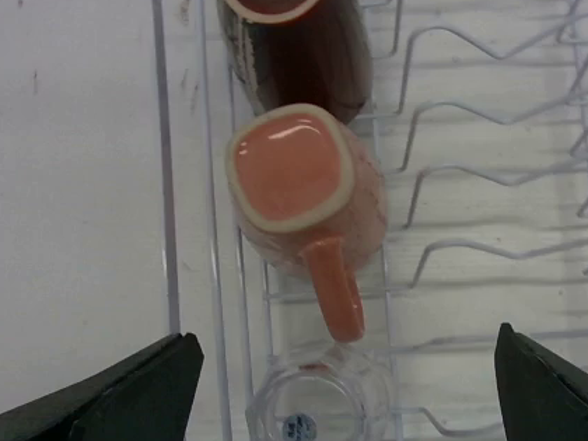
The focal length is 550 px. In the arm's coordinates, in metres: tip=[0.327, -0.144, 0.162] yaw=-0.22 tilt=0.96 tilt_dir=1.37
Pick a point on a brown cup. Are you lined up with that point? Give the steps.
Brown cup: pixel (289, 11)
Going straight down, the gripper lands at: (351, 369)
Offset right in the picture ≈ -0.022 m
Offset up in the picture ≈ 0.126 m
Picture right, in the arm's axes = (cos(yaw), sin(yaw)) = (cos(-0.22), sin(-0.22)) = (0.976, -0.218)
Picture up, in the arm's axes = (-sin(yaw), cos(yaw)) = (0.218, 0.976)
Move = offset right * picture right + offset up * picture up = -0.022 * (0.976, -0.218) + 0.126 * (0.218, 0.976) = (0.006, 0.128) m
Target = tip + move = (0.327, -0.144) + (0.006, 0.128) = (0.333, -0.016) m
Length of the move = sqrt(0.006^2 + 0.128^2) = 0.128 m
Lined up (within 0.02 m)? 0.128 >= 0.02, so no
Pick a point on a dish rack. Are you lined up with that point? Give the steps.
Dish rack: pixel (584, 130)
Going straight down, the gripper lands at: (351, 369)
Offset right in the picture ≈ 0.125 m
Offset up in the picture ≈ 0.129 m
Picture right, in the arm's axes = (cos(yaw), sin(yaw)) = (cos(-0.22), sin(-0.22)) = (0.976, -0.218)
Picture up, in the arm's axes = (-sin(yaw), cos(yaw)) = (0.218, 0.976)
Move = offset right * picture right + offset up * picture up = 0.125 * (0.976, -0.218) + 0.129 * (0.218, 0.976) = (0.150, 0.099) m
Target = tip + move = (0.327, -0.144) + (0.150, 0.099) = (0.477, -0.045) m
Length of the move = sqrt(0.150^2 + 0.099^2) = 0.180 m
Lined up (within 0.02 m)? 0.180 >= 0.02, so no
